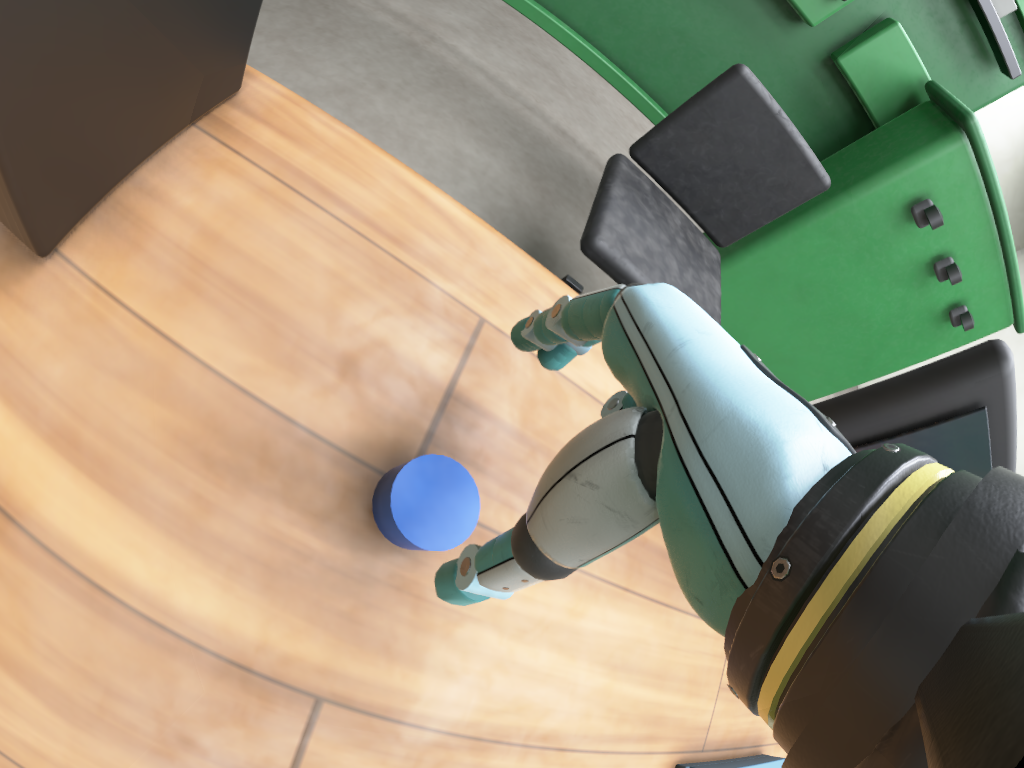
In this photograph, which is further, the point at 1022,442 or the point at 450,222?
the point at 1022,442

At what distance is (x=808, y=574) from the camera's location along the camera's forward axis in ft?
0.169

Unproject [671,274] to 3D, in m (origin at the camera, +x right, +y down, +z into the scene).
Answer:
(0.407, -0.280, 1.093)

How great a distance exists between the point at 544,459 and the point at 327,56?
1861 millimetres

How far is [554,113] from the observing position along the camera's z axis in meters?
2.067

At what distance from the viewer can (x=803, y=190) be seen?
3.421ft

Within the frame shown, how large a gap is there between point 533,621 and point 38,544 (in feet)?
0.878

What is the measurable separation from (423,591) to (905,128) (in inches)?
78.60

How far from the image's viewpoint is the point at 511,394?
0.940 ft

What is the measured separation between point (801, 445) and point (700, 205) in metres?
1.382

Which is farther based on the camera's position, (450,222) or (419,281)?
(450,222)

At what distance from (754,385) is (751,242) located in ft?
6.024

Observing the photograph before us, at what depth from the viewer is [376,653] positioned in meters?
0.191

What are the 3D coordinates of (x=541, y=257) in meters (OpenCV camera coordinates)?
(0.109, -0.466, 1.633)

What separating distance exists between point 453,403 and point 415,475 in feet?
0.217

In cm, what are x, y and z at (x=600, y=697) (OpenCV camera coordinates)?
(5.9, 21.0, 25.1)

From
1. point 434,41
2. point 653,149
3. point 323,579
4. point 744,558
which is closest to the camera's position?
point 744,558

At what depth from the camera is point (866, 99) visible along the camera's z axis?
3.797 ft

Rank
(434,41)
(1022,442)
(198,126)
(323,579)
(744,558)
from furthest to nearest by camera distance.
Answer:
1. (1022,442)
2. (434,41)
3. (198,126)
4. (323,579)
5. (744,558)

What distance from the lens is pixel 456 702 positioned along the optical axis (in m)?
0.203

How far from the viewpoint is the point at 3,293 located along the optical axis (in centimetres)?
12.4

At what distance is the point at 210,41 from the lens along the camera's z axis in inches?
6.35
